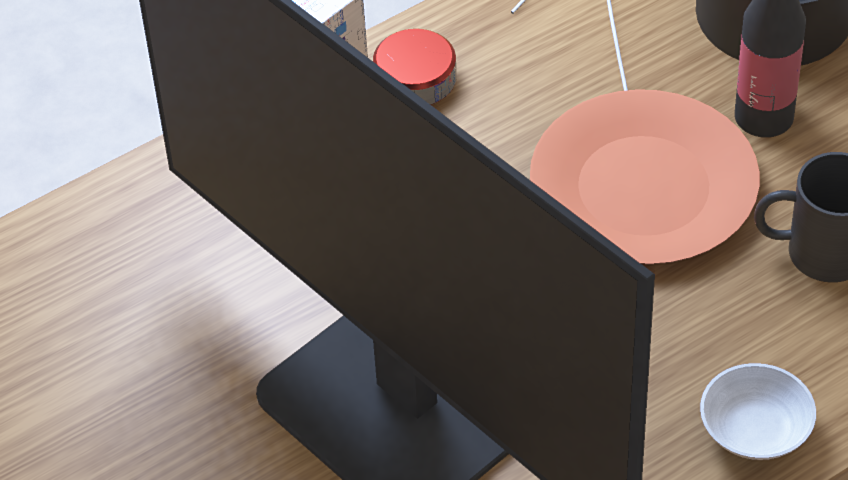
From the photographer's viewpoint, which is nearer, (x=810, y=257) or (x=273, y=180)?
(x=273, y=180)

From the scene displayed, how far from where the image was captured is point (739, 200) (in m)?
2.364

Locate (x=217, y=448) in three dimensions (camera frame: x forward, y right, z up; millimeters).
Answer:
(2221, -189, -190)

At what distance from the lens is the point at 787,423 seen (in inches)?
87.01

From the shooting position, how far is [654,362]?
2.264 metres

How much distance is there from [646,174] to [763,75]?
15.1cm

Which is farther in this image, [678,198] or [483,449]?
[678,198]

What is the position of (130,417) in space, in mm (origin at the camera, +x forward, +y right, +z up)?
(2246, -271, -164)

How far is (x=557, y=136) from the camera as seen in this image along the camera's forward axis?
2422 millimetres

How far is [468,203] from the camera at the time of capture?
187.3cm

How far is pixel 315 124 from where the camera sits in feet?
6.561

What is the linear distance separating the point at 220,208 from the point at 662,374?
439mm

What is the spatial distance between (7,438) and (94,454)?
0.277 ft

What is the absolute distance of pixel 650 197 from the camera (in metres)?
2.385

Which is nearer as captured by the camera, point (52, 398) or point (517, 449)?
point (517, 449)

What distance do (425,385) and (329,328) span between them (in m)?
0.140

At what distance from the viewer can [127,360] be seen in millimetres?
2287
